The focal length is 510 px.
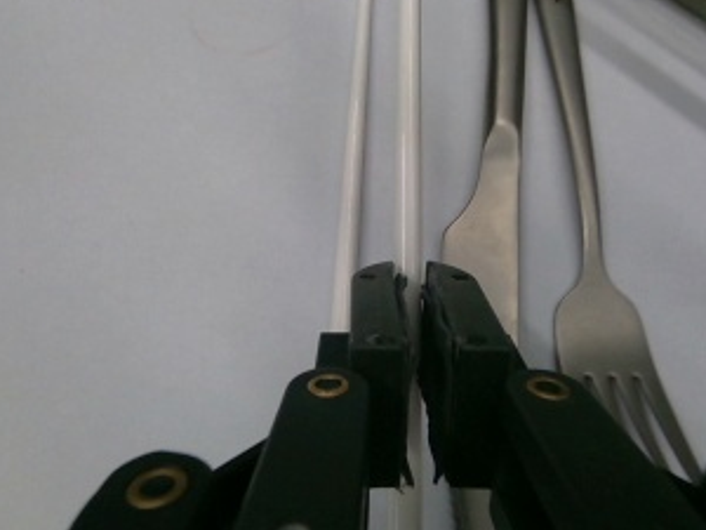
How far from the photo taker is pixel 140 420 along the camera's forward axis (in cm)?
13.2

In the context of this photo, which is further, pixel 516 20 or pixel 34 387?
pixel 516 20

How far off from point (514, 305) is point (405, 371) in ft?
0.229

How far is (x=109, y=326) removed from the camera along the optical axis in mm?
141

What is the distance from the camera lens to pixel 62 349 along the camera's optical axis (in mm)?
140

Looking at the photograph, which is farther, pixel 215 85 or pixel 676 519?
pixel 215 85

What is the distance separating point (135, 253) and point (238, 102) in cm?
5.7

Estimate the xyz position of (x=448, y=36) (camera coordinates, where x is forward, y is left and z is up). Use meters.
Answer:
(0.167, -0.031, 0.075)

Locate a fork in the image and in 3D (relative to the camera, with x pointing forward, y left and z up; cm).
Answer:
(594, 302), at (13.4, -6.4, -1.0)

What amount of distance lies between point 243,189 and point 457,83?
0.245 ft

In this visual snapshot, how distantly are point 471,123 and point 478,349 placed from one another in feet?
0.335

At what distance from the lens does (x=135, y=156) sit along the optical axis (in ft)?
0.523

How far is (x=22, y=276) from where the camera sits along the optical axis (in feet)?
0.485

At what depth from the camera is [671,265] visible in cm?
13.6

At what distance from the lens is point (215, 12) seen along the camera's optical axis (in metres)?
0.177

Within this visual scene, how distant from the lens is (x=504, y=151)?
0.150 metres

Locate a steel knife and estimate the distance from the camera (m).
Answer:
[495, 206], 0.145 m

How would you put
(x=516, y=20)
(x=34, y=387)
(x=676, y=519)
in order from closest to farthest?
(x=676, y=519), (x=34, y=387), (x=516, y=20)

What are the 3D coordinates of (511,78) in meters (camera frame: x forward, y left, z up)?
(0.157, -0.049, 0.057)
